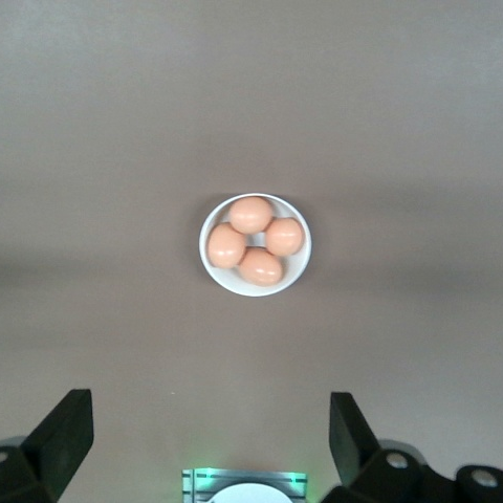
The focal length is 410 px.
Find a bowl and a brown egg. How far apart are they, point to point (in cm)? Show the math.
Bowl: pixel (228, 278), depth ≈ 46.4 cm
Brown egg: pixel (261, 267), depth ≈ 44.6 cm
Gap across the image ≈ 3.8 cm
Depth gap = 46.4 - 44.6 = 1.8 cm
Straight-line distance = sqrt(gap across the image^2 + depth gap^2) = sqrt(3.8^2 + 1.8^2) = 4.2 cm
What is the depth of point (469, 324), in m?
0.526
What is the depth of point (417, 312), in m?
0.522
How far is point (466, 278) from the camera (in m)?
0.502
